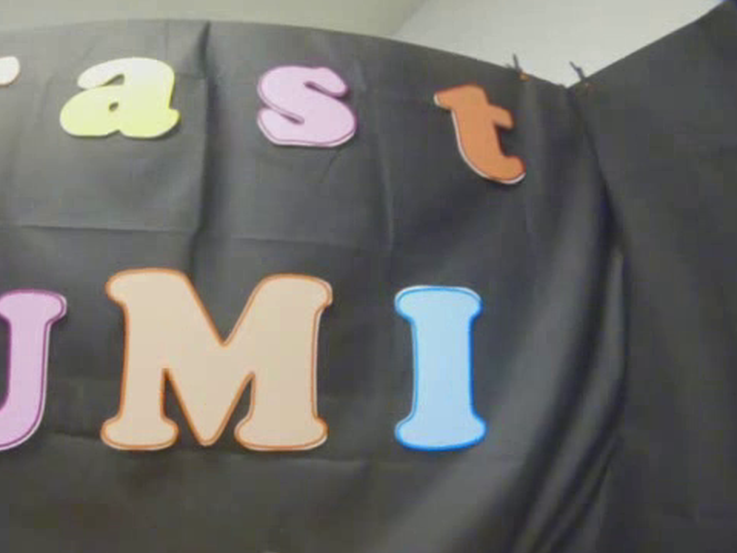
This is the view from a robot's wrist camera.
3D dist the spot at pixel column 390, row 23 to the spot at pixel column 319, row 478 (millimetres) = 2696
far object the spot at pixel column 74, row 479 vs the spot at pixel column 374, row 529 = spot at pixel column 374, row 529
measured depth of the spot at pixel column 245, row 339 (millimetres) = 813
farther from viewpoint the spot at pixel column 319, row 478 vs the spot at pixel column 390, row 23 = spot at pixel column 390, row 23
